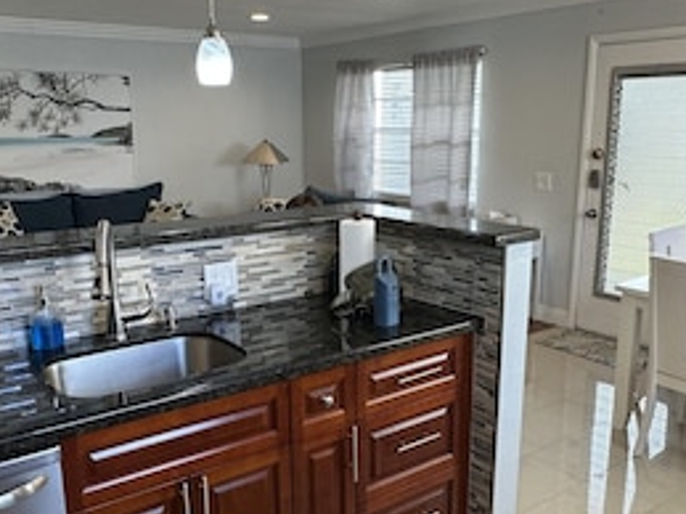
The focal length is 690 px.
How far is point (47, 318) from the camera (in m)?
1.86
